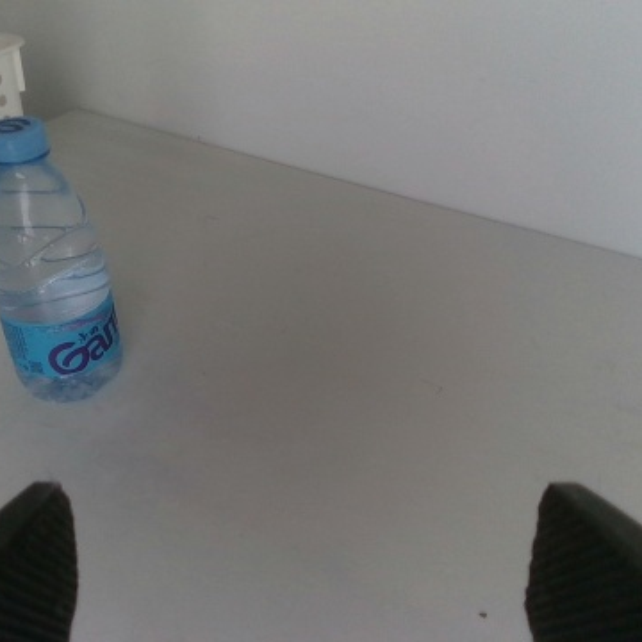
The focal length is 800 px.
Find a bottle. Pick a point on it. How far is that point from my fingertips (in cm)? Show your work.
Where the fingertips would meet: pixel (300, 542), depth: about 11.9 cm
Bottle: pixel (45, 266), depth: about 43.1 cm
Ahead = object depth - fingertip depth = 43.1 - 11.9 = 31.2 cm
Right of the fingertips: about -11.7 cm
Down from the fingertips: about -6.3 cm
Straight-line distance = sqrt(ahead^2 + right^2 + down^2) = sqrt(31.2^2 + (-11.7)^2 + (-6.3)^2) = 33.9 cm
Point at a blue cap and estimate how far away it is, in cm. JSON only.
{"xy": [15, 134], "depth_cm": 39.6}
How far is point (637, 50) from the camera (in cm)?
51.5
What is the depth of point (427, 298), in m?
0.56
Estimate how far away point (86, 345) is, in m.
0.46
